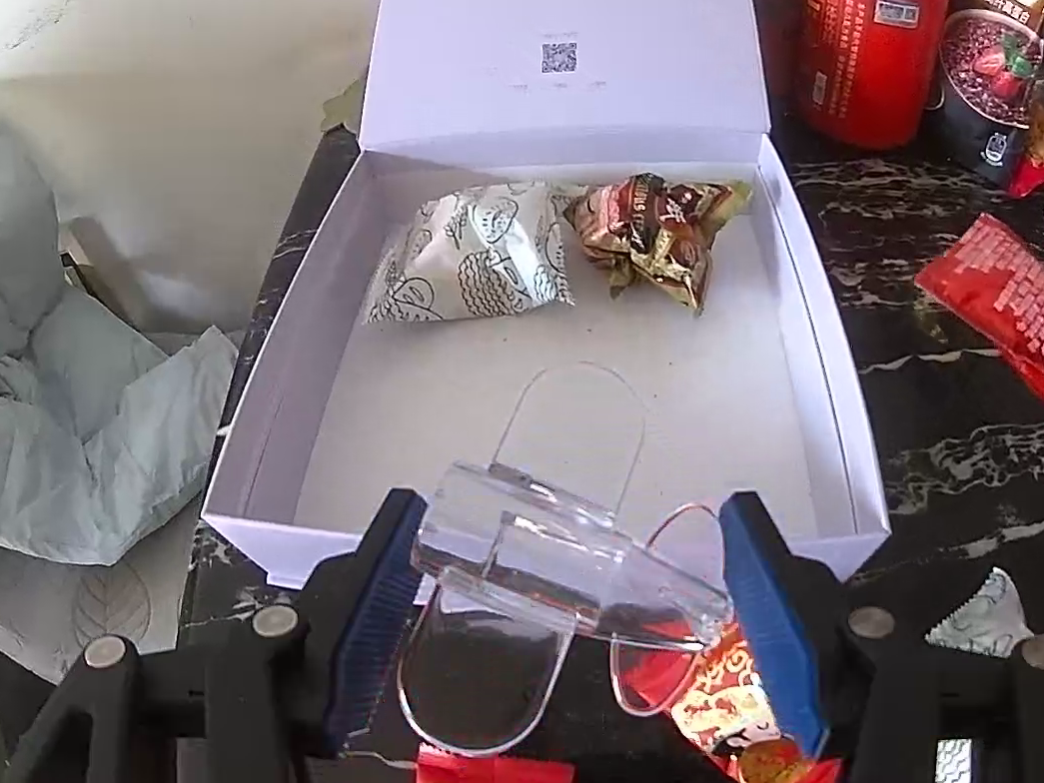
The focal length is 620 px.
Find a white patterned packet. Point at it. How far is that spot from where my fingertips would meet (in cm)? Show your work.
Where the fingertips would meet: pixel (574, 496), depth ~ 13.1 cm
White patterned packet: pixel (476, 267), depth ~ 27.5 cm
Forward = object depth - fingertip depth = 27.5 - 13.1 = 14.4 cm
Right of the fingertips ~ -4.5 cm
Down from the fingertips ~ -6.6 cm
Total distance = sqrt(forward**2 + right**2 + down**2) = sqrt(14.4**2 + (-4.5)**2 + (-6.6)**2) = 16.5 cm
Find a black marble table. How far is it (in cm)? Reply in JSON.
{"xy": [995, 496], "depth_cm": 21.7}
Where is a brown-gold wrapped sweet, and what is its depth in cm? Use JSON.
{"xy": [655, 237], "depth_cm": 26.5}
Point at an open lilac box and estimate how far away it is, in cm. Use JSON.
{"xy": [835, 396], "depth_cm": 21.1}
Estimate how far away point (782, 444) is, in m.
0.24
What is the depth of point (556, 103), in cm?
30.8
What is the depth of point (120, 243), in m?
0.64
